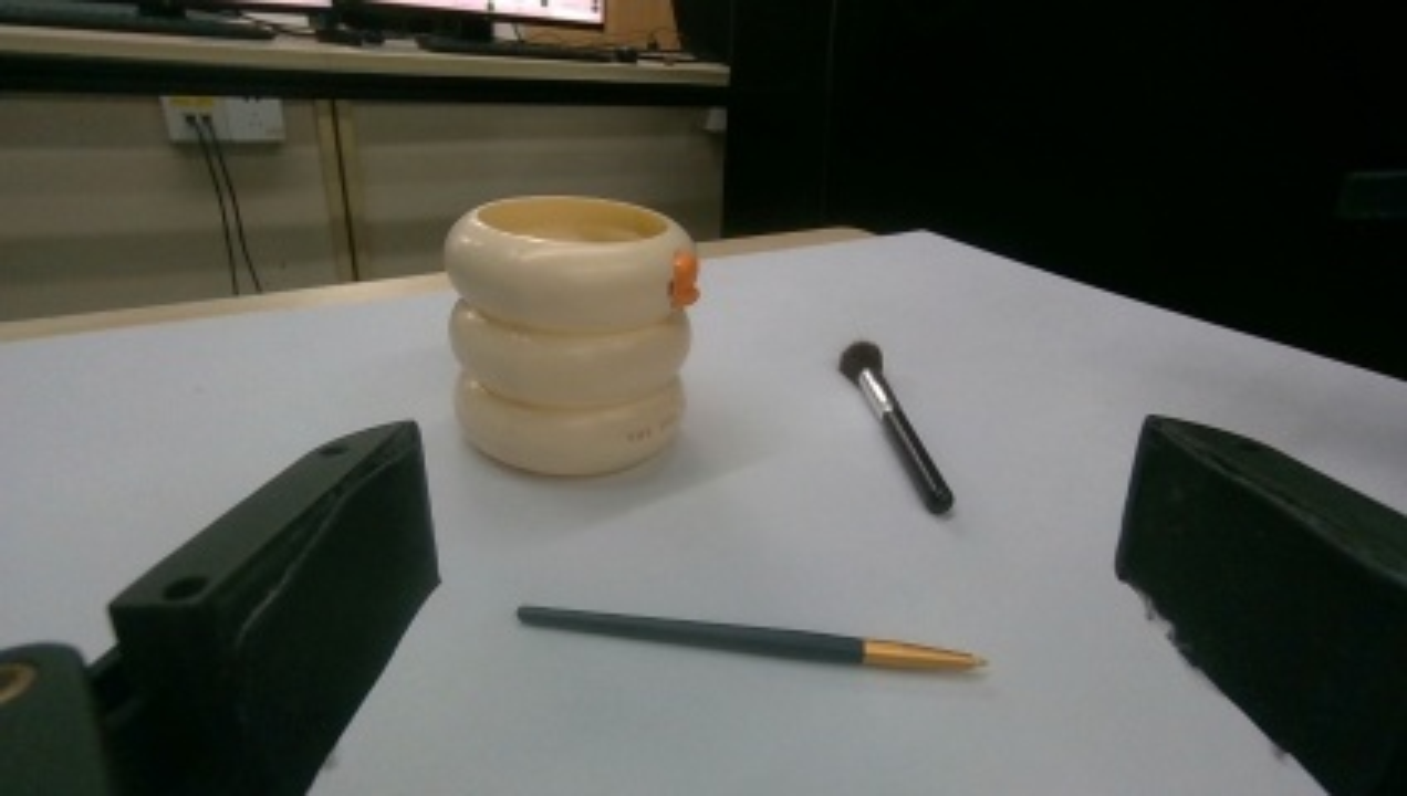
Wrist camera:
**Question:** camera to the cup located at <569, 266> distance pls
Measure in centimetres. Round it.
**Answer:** Approx. 26 centimetres.

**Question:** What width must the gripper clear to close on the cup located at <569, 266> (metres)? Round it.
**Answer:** Approx. 0.10 metres.

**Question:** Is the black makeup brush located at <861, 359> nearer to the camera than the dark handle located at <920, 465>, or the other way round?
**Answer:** The dark handle.

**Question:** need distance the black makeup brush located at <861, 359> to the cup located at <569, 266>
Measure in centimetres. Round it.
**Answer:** Approx. 21 centimetres.

